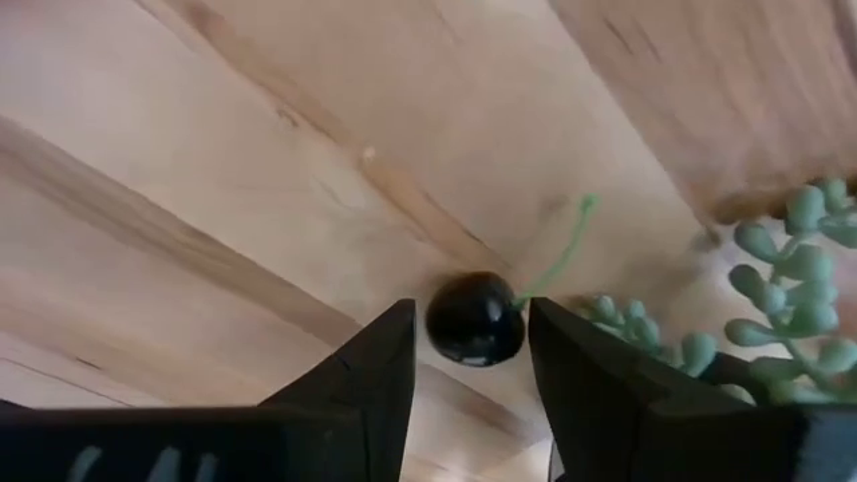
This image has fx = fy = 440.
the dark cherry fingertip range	0.3 centimetres
